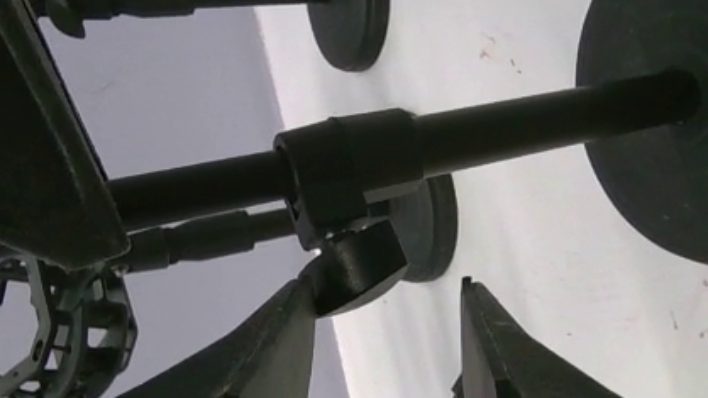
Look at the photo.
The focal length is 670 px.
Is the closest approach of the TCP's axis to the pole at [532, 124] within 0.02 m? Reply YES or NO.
NO
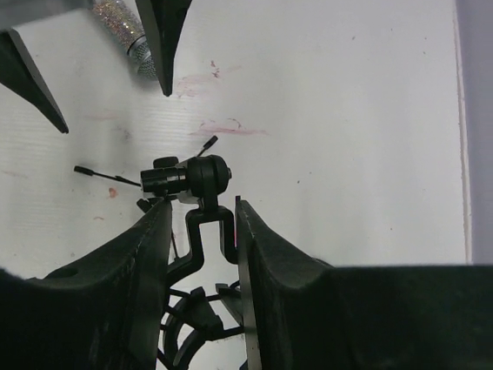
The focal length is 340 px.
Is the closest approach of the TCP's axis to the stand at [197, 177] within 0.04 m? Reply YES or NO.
YES
